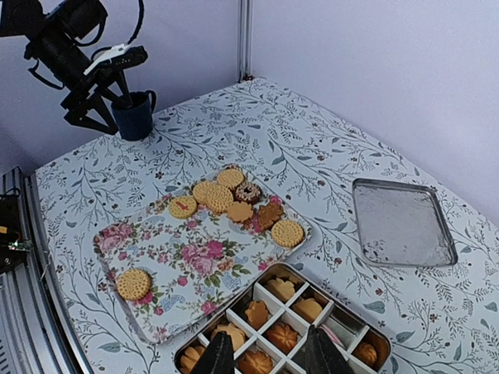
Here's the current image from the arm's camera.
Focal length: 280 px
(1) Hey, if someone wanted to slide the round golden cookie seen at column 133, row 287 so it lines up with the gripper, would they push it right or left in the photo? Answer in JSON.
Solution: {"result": "right"}
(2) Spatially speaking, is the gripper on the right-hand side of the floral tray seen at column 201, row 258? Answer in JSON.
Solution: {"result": true}
